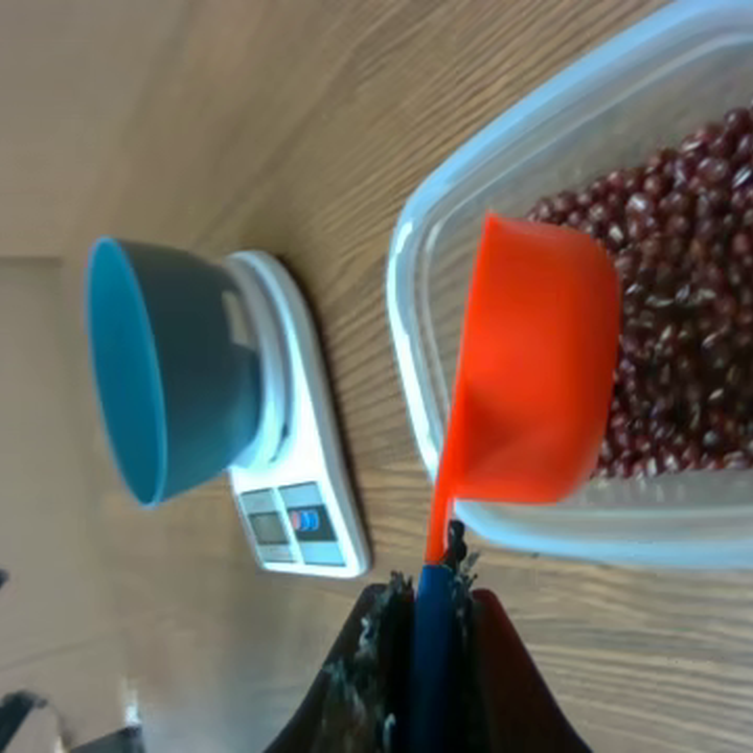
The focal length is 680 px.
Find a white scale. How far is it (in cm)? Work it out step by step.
Position in the image: (285, 473)
Edge pixels: (237, 254), (312, 574)
Size in pixels = √((312 − 237)² + (574 − 254)²) = 329 px
Real size ≈ 21.4 cm
Depth = focal length × real size ÷ size in pixels = 680 × 21.4 ÷ 329 = 44.2 cm
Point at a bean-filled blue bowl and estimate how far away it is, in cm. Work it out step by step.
Position in the image: (174, 373)
Edge pixels: (143, 242), (203, 482)
Size in pixels = √((203 − 143)² + (482 − 242)²) = 247 px
Real size ≈ 14.2 cm
Depth = focal length × real size ÷ size in pixels = 680 × 14.2 ÷ 247 = 39.1 cm
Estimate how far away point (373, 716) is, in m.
0.060
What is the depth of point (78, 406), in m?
1.074
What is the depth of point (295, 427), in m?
0.417
